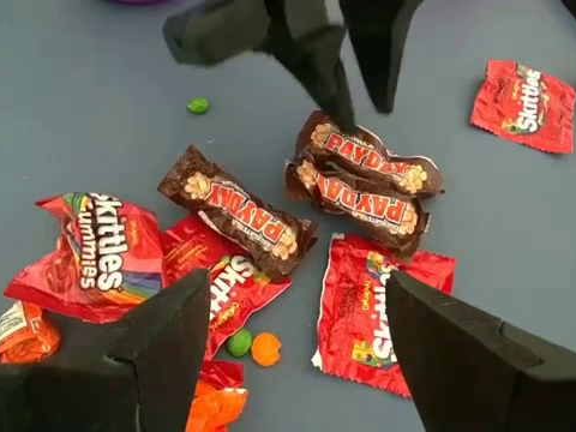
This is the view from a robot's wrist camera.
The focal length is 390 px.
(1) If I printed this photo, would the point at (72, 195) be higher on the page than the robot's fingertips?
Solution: Yes.
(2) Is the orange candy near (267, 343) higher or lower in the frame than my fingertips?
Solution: In the frame, the orange candy near (267, 343) appears lower than the fingertips.
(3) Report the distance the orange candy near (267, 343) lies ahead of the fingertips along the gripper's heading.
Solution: The forward offset of the orange candy near (267, 343) from the gripper's fingertips along the gripper's axis is 6.9 cm.
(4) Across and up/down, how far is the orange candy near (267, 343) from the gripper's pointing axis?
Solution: The in-plane displacement from the gripper axis to the orange candy near (267, 343) amounts to 1.0 cm to the left and 7.6 cm down.
